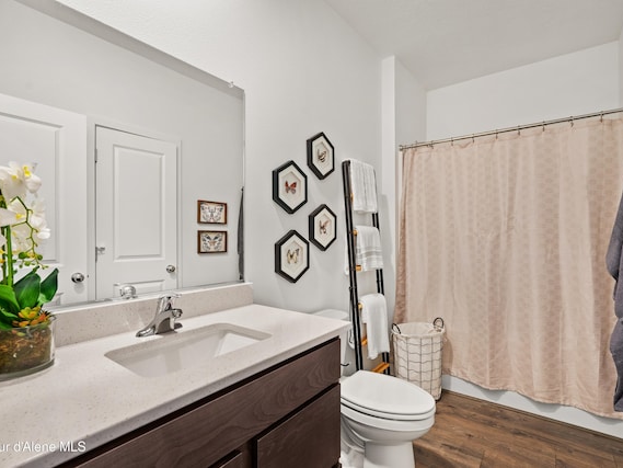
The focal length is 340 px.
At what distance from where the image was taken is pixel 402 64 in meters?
2.69

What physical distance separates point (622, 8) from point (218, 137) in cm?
251

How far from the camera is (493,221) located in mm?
2280

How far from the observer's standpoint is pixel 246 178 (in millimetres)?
1516

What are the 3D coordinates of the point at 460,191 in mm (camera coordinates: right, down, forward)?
(1074, -308, 2415)

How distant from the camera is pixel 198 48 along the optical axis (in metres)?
1.34

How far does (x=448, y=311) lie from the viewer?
2439mm

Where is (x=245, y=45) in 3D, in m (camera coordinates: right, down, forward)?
(-0.29, -0.84, 1.53)

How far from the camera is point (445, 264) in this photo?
2.46 metres

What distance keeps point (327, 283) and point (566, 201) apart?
1.54 meters

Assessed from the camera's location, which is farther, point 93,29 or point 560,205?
point 560,205

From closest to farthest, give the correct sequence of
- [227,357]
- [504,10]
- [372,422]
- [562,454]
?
1. [227,357]
2. [372,422]
3. [562,454]
4. [504,10]

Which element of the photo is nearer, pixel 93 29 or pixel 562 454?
pixel 93 29

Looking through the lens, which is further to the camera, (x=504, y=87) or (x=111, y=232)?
(x=504, y=87)

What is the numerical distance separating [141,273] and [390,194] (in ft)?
6.37

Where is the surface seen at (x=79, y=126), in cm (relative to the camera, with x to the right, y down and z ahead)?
(-66, -31, 100)

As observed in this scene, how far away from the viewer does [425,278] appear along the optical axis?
254 centimetres

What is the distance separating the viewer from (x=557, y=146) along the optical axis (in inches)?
81.0

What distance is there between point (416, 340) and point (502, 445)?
702 millimetres

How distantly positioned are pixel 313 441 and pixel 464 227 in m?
1.88

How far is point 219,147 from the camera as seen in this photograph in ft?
4.59

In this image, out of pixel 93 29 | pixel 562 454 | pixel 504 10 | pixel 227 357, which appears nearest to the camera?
pixel 227 357

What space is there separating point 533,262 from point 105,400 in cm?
233
